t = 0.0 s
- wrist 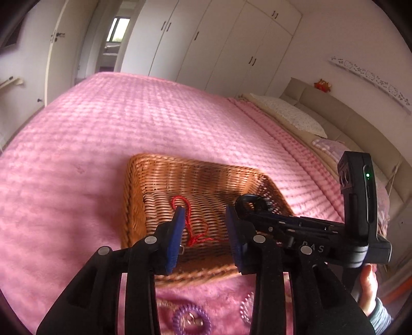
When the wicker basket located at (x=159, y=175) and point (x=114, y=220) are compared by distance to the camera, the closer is point (x=114, y=220).
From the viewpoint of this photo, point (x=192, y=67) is 166.0 cm away.
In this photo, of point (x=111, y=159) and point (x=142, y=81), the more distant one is point (x=142, y=81).
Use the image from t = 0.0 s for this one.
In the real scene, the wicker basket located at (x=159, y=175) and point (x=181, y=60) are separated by 186.5 cm, point to point.
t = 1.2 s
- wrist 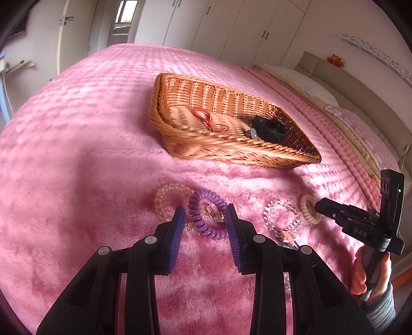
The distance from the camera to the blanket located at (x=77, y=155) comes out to 14.3 cm.
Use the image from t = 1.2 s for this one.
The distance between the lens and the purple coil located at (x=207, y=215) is 15.7 cm.
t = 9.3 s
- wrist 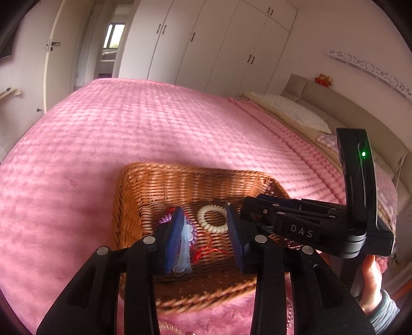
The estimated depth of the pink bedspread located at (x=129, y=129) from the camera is 38.4 cm.
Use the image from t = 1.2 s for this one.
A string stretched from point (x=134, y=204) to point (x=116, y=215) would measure 2.2 cm.
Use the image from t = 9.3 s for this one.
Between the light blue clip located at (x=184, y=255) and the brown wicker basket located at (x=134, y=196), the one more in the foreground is the light blue clip.
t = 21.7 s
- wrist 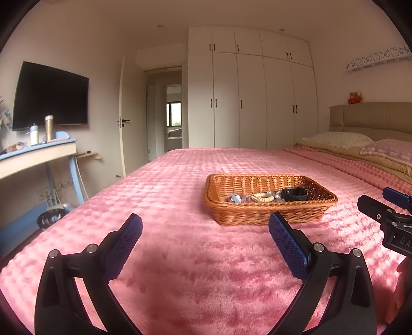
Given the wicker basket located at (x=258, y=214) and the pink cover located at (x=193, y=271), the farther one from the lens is the wicker basket.
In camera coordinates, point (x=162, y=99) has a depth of 374.4 cm.
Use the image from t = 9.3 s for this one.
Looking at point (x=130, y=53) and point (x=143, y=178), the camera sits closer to point (x=143, y=178).
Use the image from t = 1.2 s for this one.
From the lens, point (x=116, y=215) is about 12.2 cm away.
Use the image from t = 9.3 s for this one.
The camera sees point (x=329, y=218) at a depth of 10.6 cm.
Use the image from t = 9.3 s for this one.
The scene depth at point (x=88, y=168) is 23.7 cm.
